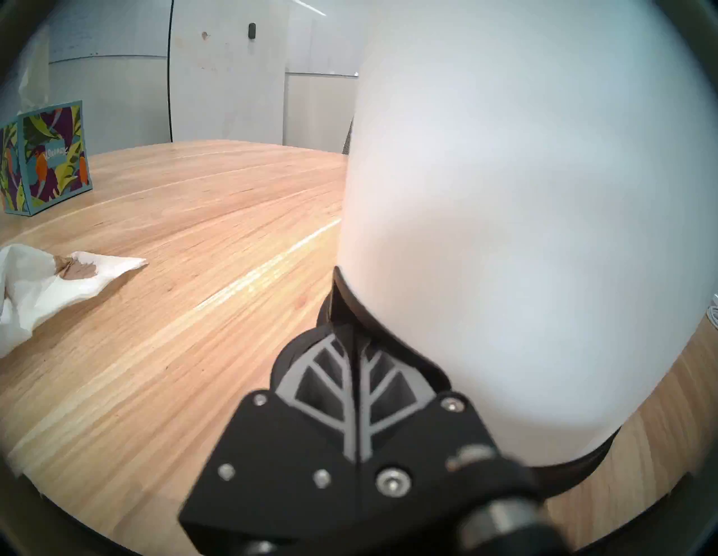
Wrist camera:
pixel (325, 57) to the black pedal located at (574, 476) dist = 311.4 cm
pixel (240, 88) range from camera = 202.6 cm
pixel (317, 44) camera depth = 232.6 cm
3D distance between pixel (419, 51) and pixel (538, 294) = 7.1 cm
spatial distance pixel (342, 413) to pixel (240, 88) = 264.5 cm
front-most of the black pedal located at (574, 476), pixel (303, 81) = the black pedal located at (574, 476)
